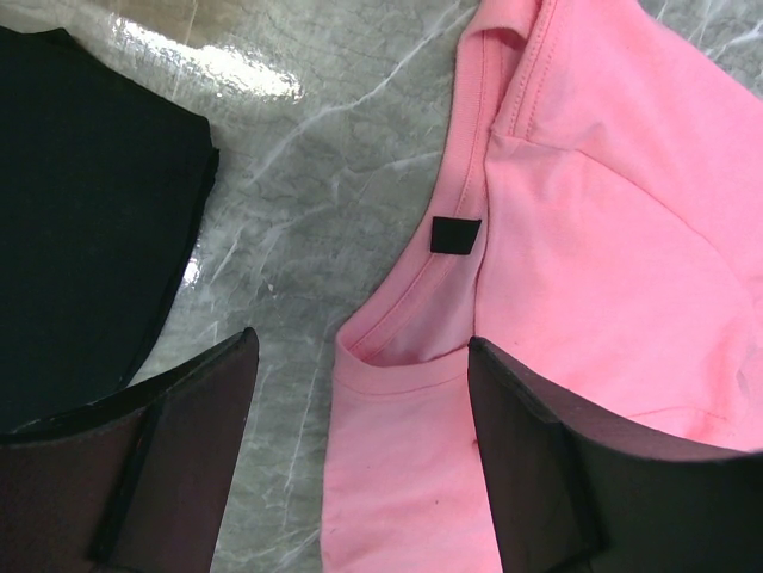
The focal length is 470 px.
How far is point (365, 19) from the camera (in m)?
0.18
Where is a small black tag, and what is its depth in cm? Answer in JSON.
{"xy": [454, 235], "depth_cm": 20.4}
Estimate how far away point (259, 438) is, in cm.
22.4
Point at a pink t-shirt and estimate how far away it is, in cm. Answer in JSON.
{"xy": [605, 149], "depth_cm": 20.9}
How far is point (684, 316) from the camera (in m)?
0.25
